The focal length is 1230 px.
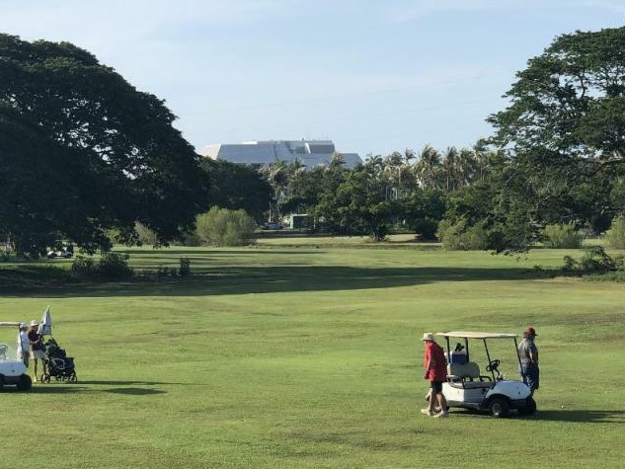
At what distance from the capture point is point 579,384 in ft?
97.5

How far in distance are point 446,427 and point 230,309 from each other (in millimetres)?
30133

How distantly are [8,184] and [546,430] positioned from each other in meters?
50.5

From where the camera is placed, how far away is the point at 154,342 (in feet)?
130

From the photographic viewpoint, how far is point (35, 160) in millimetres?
70977

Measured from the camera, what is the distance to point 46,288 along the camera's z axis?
69921 mm

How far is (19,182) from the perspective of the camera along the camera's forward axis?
224 feet

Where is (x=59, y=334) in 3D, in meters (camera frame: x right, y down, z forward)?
(-8.89, 3.51, 42.76)

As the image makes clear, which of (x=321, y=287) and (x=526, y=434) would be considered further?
(x=321, y=287)

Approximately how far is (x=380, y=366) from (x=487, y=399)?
8.13m

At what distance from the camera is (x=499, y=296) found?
5904 centimetres

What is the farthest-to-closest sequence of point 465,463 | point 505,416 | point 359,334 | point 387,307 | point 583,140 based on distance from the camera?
1. point 583,140
2. point 387,307
3. point 359,334
4. point 505,416
5. point 465,463

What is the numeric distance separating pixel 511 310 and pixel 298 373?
21.3 m

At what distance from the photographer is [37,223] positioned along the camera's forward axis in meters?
70.1

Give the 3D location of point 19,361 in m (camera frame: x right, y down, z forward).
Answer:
(-6.93, 3.01, 28.63)

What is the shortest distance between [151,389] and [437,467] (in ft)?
35.2

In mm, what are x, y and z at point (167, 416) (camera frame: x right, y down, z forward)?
(-2895, 3628, 24319)

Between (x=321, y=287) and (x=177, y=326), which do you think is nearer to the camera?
(x=177, y=326)

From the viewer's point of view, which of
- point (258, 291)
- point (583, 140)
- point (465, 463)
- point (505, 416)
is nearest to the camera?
point (465, 463)

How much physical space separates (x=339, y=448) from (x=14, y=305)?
3826cm

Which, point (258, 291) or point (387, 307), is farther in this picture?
point (258, 291)

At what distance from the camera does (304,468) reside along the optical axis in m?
19.0

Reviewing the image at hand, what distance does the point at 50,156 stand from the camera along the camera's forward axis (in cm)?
7483
